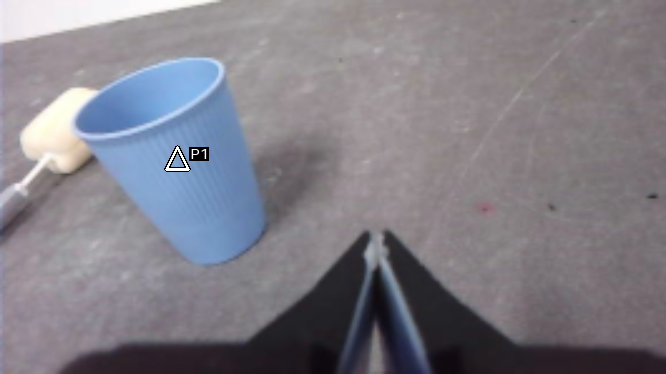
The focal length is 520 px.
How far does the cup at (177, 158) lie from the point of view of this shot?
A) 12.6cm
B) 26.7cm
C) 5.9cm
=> B) 26.7cm
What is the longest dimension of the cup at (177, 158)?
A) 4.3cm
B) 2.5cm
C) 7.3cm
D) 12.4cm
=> D) 12.4cm
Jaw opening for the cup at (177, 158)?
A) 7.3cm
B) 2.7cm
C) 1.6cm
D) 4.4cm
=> A) 7.3cm
